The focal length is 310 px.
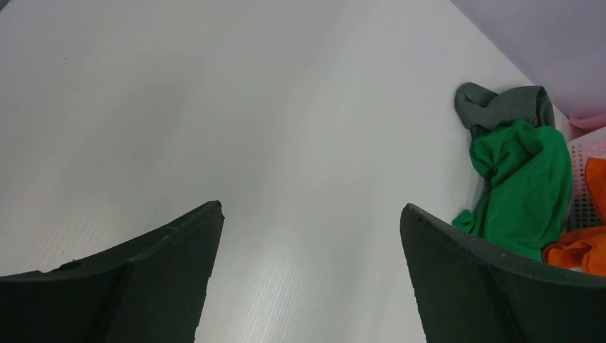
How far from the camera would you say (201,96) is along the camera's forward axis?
335mm

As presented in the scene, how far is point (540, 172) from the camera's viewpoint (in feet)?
1.62

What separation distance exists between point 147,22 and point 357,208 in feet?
1.06

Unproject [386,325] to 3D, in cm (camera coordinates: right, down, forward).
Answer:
(10.5, 20.6, 41.0)

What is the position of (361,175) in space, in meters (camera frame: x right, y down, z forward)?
(0.072, 0.005, 0.419)

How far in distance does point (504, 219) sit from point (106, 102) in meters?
0.57

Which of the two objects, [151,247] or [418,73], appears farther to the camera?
[418,73]

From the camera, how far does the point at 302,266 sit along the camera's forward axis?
0.36m

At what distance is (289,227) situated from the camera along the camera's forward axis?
14.29 inches

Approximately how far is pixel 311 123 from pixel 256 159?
3.45 inches

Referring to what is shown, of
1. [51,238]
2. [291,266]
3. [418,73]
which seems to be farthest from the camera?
[418,73]

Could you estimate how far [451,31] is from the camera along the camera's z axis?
1.794 feet

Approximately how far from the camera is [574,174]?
2.107 ft

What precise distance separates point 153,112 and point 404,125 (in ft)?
1.11

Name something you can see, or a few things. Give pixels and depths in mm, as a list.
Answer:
- green t-shirt (525,186): 492 mm

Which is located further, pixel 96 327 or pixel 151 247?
pixel 151 247

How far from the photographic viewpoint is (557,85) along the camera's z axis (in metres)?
0.65

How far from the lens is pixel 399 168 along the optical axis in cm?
45.1
